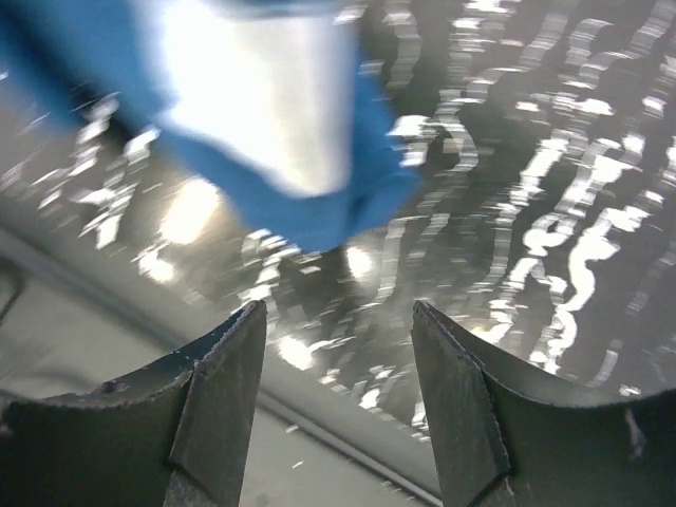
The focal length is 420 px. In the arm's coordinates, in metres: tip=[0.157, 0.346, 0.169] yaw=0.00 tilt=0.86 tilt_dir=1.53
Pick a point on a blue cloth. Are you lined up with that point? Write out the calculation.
Blue cloth: pixel (59, 44)
Spot straight below the gripper: (331, 281)
Error right in the picture ≈ -0.177 m
Error up in the picture ≈ 0.160 m
Picture right, in the arm's axes = (cos(yaw), sin(yaw)) = (cos(0.00), sin(0.00)) = (1.000, 0.000)
Picture up, in the arm's axes = (-sin(yaw), cos(yaw)) = (0.000, 1.000)
Move = error right × picture right + error up × picture up = -0.177 × (1.000, 0.000) + 0.160 × (0.000, 1.000) = (-0.177, 0.160) m
Goal = tip + move = (0.157, 0.346) + (-0.177, 0.160) = (-0.020, 0.506) m
Distance to move = √((-0.177)² + 0.160²) = 0.239 m
Lined up (within 0.02 m)? 0.239 ≥ 0.02, so no
